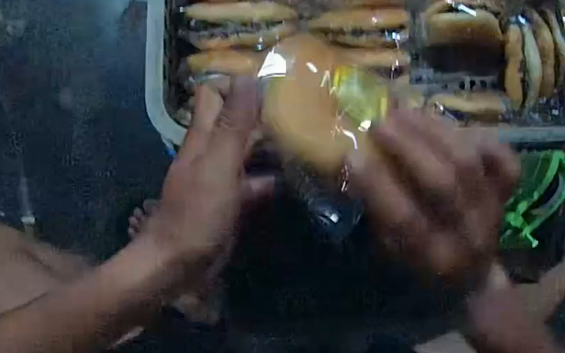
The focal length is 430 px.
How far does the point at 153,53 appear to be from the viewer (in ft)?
1.19

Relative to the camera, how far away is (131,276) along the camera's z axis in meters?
0.24

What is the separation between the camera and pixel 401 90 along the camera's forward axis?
48.4 cm

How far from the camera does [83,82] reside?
71.3cm

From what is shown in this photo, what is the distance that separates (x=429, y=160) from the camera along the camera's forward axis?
0.22m

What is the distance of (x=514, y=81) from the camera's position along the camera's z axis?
510 millimetres

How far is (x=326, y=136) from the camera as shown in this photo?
246 mm

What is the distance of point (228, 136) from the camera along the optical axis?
0.23 metres
